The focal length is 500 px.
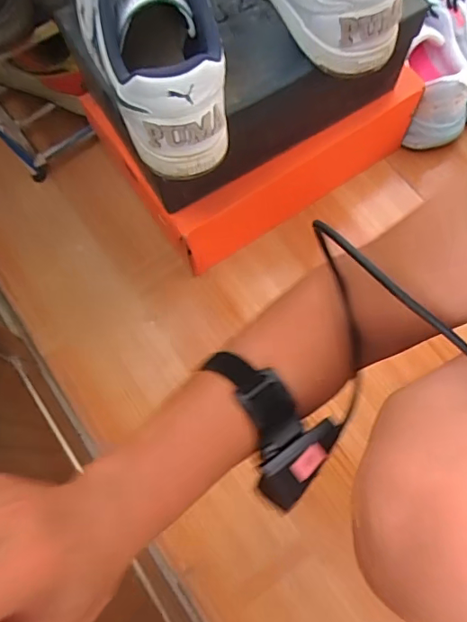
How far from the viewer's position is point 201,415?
32.7 cm

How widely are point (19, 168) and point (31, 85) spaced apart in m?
0.118

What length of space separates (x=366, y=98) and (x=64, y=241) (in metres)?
0.448

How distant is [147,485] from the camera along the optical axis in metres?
0.300

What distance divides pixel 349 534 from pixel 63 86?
0.671 m

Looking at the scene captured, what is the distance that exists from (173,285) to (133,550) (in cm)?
44.0

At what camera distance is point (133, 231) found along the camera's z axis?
709mm

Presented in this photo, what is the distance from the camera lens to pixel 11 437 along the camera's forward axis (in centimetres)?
81.4

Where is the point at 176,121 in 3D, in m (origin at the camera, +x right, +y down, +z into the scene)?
(-0.043, -0.143, 0.381)

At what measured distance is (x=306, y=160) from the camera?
584 millimetres

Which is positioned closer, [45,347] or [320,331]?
[320,331]

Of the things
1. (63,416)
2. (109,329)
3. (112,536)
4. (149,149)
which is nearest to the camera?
(112,536)

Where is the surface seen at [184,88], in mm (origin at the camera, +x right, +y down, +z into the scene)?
(-36, -160, 363)

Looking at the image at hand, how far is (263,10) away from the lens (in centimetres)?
51.3

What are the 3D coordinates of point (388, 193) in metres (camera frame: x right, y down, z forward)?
(0.232, -0.175, 0.753)

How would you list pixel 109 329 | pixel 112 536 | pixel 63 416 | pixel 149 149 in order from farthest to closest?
pixel 109 329 → pixel 63 416 → pixel 149 149 → pixel 112 536

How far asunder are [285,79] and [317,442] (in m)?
0.342

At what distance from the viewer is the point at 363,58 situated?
1.470 ft

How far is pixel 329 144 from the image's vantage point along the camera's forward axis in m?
0.585

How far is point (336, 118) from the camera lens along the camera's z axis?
586mm

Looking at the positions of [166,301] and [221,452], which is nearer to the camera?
[221,452]

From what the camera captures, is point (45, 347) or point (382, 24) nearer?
point (382, 24)

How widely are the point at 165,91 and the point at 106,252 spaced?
37.9 centimetres
